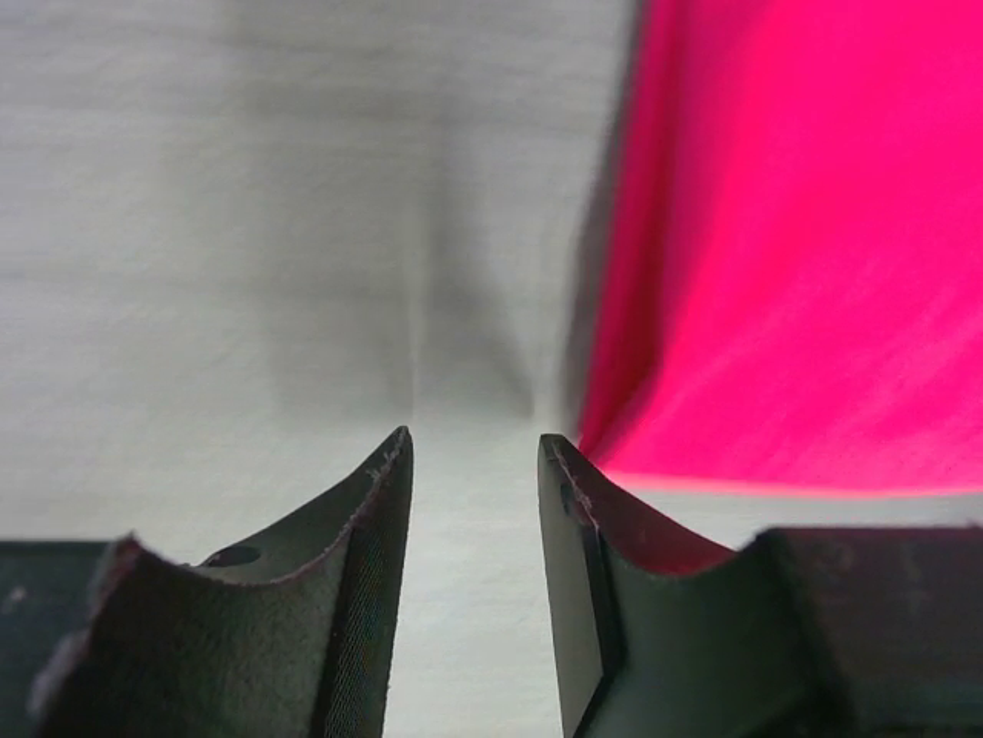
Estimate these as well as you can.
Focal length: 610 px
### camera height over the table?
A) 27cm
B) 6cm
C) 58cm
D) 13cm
D

